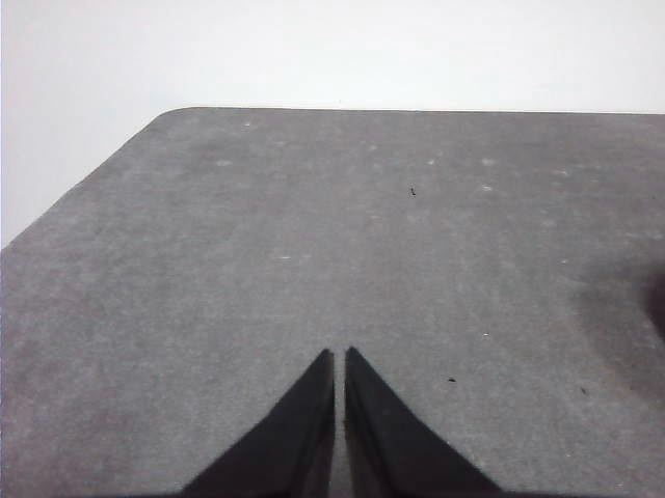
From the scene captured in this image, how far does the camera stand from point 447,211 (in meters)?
0.439

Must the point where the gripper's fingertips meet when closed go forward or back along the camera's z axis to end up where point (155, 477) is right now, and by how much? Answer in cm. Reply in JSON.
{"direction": "forward", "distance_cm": 9.5}

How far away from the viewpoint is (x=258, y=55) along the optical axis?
65.6cm

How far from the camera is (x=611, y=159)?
1.802 ft

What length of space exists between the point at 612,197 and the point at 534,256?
0.154 meters

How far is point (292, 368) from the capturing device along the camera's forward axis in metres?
0.275

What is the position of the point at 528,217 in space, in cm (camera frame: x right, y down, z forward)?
(17.1, -2.9, 43.0)

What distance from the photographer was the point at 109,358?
28.0 centimetres

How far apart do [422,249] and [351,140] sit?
10.18 inches

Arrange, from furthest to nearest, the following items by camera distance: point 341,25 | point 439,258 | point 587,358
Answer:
point 341,25 > point 439,258 > point 587,358

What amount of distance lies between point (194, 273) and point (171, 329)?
2.39 inches

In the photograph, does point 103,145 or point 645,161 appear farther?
point 103,145

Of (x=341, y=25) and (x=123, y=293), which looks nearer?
(x=123, y=293)

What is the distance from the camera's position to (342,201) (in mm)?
453

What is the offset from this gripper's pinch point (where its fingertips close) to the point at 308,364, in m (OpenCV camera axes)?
(-0.020, 0.038, 0.154)

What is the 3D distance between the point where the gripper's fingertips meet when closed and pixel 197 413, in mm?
156

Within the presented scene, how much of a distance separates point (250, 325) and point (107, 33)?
545 mm

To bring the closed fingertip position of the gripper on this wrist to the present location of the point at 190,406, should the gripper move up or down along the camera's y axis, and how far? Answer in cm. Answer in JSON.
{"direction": "down", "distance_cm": 5.4}

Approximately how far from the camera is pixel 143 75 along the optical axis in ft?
2.201

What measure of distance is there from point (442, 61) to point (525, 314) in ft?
1.509

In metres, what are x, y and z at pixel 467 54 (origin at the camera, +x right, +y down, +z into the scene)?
(0.175, -0.271, 0.656)

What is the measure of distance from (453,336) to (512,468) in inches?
3.51

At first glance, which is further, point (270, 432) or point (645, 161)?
point (645, 161)

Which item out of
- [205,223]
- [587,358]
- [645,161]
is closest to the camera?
[587,358]

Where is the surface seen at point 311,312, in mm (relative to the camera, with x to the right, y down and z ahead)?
(-20, 43, 316)

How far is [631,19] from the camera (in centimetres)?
63.2

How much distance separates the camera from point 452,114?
689 millimetres
